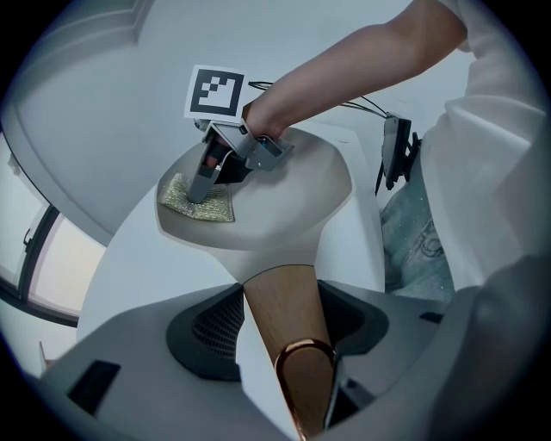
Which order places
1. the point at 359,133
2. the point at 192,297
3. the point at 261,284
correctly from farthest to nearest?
1. the point at 359,133
2. the point at 261,284
3. the point at 192,297

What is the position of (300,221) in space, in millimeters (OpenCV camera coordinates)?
(40, 6, 225)

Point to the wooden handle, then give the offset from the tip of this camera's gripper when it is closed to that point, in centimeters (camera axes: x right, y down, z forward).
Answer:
[284,313], offset (-0.4, 0.3, -4.3)

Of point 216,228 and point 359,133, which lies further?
point 359,133

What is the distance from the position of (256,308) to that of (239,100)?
183 millimetres

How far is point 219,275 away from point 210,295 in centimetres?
14.2

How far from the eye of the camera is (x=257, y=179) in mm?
283

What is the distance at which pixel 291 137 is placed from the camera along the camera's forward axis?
0.277 m

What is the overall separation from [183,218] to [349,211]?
30.1cm

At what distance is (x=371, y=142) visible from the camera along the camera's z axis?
0.568 m

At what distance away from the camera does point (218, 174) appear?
155mm

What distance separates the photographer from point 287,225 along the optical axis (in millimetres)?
220

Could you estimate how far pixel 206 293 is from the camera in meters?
0.064

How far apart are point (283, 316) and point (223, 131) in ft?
0.549

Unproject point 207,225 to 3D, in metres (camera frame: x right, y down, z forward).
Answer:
(-0.120, 0.012, 0.206)

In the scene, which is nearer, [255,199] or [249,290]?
[249,290]

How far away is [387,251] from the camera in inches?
7.18

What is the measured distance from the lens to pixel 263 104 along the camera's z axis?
0.120 meters
